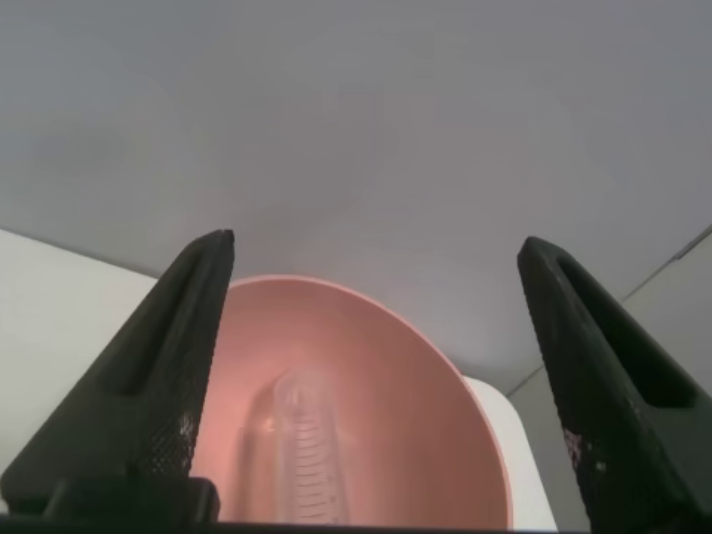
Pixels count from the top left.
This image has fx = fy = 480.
viewer distance to the spot at x=687, y=25: 21.1 cm
the spot at x=54, y=77 observed depth: 20.4 cm
pink bowl position in the image: x=457, y=430
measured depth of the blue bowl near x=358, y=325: blue bowl not found
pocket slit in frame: no
